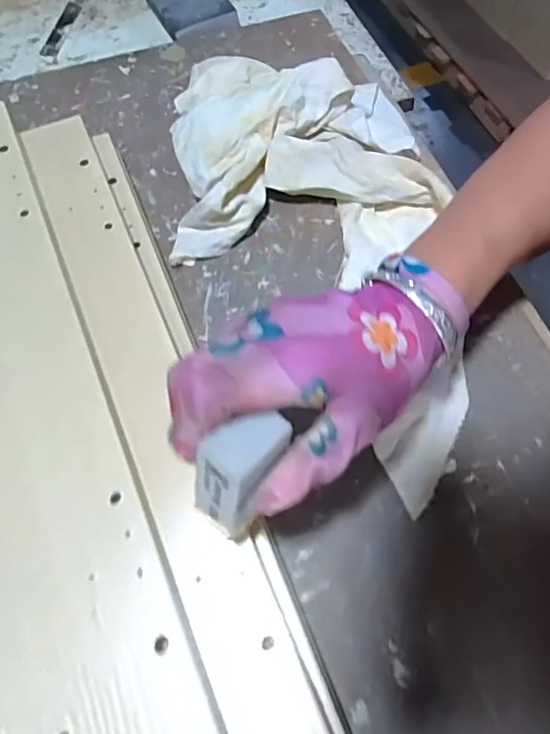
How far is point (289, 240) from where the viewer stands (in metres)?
0.42

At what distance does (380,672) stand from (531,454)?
5.54 inches

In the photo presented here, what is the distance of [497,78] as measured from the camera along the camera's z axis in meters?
1.45

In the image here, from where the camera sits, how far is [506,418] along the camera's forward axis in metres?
0.35

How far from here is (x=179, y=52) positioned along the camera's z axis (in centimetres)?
51.9

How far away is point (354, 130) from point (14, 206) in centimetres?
24.4

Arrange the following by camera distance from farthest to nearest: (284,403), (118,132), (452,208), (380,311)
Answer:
1. (118,132)
2. (452,208)
3. (380,311)
4. (284,403)

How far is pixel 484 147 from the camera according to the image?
1.60 metres

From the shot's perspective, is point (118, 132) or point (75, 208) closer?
point (75, 208)

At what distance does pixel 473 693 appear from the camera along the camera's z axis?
1.035ft

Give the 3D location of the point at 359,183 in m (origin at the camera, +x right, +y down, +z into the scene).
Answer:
(0.064, -0.141, 0.399)

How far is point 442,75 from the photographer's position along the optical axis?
5.168 feet

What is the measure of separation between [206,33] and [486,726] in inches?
22.93

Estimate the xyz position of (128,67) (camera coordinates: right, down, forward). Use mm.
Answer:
(-144, -292, 514)

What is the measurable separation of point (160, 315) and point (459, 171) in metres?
1.45

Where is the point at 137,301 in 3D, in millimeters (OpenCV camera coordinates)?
(-83, -47, 368)

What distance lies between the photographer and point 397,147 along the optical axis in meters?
0.40

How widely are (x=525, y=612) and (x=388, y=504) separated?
0.09m

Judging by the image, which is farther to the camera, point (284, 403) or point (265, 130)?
point (265, 130)

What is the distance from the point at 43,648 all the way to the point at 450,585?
19.3 centimetres

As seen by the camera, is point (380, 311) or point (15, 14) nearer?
point (380, 311)

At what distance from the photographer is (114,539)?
299mm

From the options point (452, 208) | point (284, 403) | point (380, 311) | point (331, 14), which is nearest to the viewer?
point (284, 403)
